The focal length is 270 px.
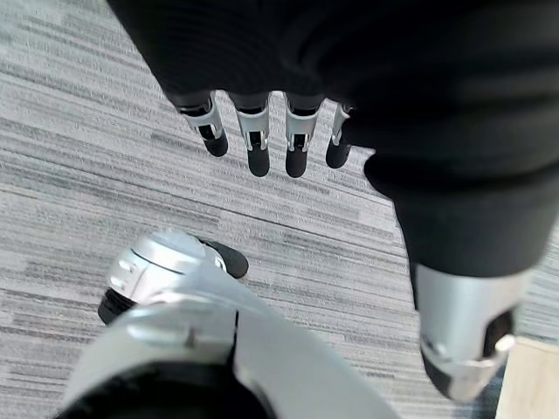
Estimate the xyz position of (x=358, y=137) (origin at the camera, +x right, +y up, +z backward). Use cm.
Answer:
(1.7, 2.0, -6.3)

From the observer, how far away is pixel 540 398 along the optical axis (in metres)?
0.573

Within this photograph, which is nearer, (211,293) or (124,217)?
(211,293)

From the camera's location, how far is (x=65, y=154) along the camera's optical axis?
47.0 cm

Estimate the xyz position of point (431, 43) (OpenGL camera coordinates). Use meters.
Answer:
(0.022, 0.027, -0.041)

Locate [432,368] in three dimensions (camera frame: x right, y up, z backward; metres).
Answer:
(0.043, -0.042, -0.081)

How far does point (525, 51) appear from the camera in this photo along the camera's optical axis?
0.038m

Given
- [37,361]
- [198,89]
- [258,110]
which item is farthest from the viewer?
[37,361]

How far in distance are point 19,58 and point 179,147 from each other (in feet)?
0.946

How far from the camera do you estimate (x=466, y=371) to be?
72mm

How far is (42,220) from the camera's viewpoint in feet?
1.503

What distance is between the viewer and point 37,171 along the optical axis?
0.459m

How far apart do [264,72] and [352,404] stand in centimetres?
21.0

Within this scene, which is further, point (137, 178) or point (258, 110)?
point (137, 178)

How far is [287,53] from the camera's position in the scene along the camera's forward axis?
0.062 metres

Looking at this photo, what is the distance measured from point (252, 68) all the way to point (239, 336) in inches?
4.38

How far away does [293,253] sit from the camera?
55.0 cm

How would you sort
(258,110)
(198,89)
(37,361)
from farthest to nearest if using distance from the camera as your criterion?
(37,361)
(258,110)
(198,89)

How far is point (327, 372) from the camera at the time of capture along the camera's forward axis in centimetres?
16.1

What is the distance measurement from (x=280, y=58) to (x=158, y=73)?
43 mm

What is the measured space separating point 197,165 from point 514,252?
523 mm

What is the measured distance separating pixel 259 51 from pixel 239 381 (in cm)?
11.6
